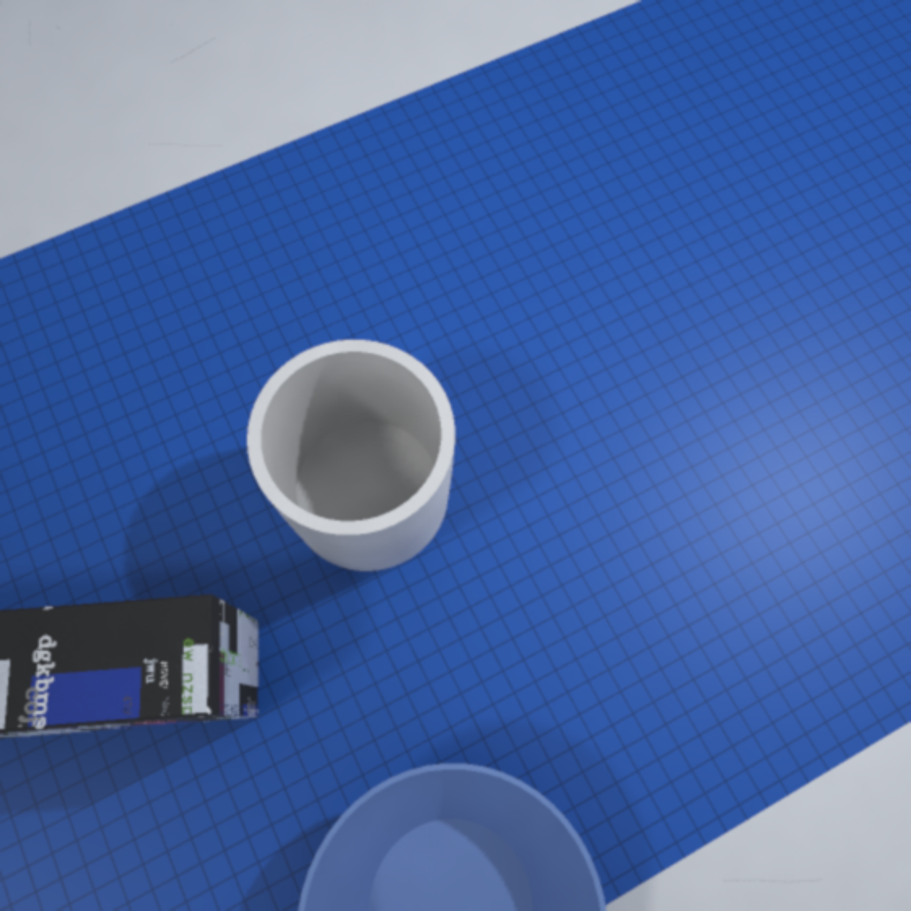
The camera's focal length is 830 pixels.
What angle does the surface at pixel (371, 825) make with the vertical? 29°
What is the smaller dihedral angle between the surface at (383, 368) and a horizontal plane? 90°
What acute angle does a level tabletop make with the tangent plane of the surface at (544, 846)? 60°
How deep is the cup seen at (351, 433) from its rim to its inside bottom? 6.0 centimeters
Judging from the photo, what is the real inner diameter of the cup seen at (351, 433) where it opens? 5.4 centimeters
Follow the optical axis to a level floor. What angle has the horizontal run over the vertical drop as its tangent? 18°
